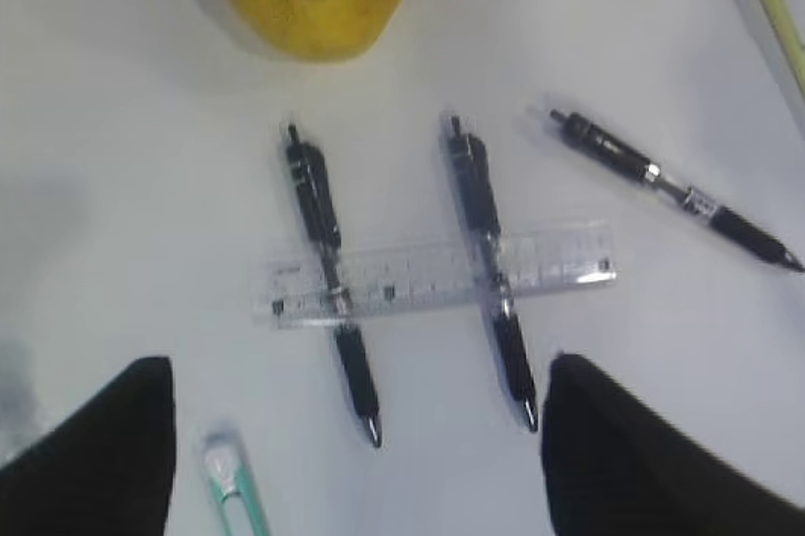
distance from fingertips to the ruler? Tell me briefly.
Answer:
Around 10.0 in to the ruler.
